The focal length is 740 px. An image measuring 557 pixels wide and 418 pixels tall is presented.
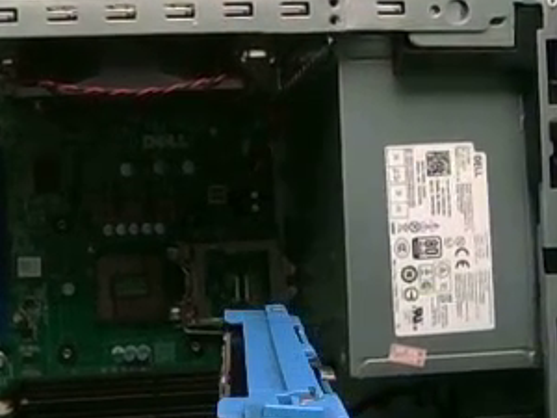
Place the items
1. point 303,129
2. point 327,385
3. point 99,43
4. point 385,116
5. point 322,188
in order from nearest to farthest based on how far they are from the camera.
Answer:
point 327,385, point 99,43, point 385,116, point 322,188, point 303,129

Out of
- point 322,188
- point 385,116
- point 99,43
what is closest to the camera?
point 99,43

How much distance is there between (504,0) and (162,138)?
0.208 m

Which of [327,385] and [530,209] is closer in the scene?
[327,385]

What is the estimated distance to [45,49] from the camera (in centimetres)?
27.7

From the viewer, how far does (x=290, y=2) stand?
279mm

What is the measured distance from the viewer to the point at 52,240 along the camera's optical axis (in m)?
0.417

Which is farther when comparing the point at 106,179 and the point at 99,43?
the point at 106,179

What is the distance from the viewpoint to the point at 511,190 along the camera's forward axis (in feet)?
1.011

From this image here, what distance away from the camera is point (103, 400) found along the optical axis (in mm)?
420

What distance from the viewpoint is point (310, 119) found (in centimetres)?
36.0

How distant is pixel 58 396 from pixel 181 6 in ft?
0.820

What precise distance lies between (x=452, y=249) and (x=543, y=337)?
5.1cm

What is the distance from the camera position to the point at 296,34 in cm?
28.5

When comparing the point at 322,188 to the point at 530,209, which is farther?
the point at 322,188

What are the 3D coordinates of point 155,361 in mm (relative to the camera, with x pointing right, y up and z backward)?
(-72, -89, -427)

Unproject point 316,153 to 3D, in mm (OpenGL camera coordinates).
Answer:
(18, 26, -349)

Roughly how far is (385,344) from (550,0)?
0.154 metres

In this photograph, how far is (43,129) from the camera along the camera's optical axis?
41.5 centimetres

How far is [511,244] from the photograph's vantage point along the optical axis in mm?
308

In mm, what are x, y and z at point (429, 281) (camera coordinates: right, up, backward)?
(61, -29, -304)

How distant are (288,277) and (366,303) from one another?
11.7 centimetres

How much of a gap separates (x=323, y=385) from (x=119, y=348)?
279mm
